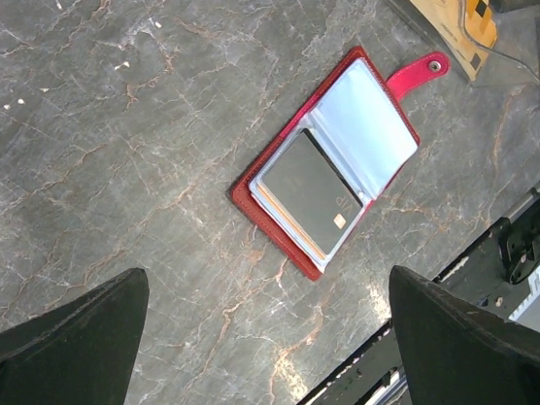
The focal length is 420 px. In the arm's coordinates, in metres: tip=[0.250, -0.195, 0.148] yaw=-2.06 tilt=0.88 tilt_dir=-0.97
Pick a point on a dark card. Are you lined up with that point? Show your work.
Dark card: at (303, 182)
Spot straight below the gripper: (163, 227)
Gap right in the picture ≈ 0.101 m
Gap up in the picture ≈ 0.028 m
Picture right, in the arm's axes = (cos(yaw), sin(yaw)) = (cos(-2.06), sin(-2.06)) = (-0.470, -0.883)
Picture up, in the arm's axes = (-sin(yaw), cos(yaw)) = (0.883, -0.470)
Move = gap right · picture right + gap up · picture up = 0.101 · (-0.470, -0.883) + 0.028 · (0.883, -0.470) = (-0.023, -0.102) m
Goal = tip + move = (0.250, -0.195) + (-0.023, -0.102) = (0.227, -0.297) m
Distance to move = √((-0.023)² + (-0.102)²) = 0.105 m
Lined up (within 0.02 m)? 0.105 ≥ 0.02, so no
